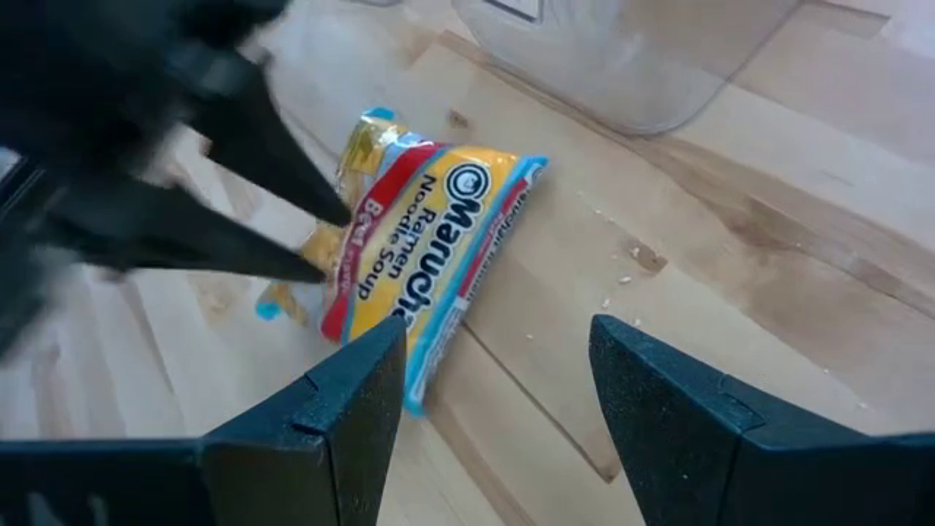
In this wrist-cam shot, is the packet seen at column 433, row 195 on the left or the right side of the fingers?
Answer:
left
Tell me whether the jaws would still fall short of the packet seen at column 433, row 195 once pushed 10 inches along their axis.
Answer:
no
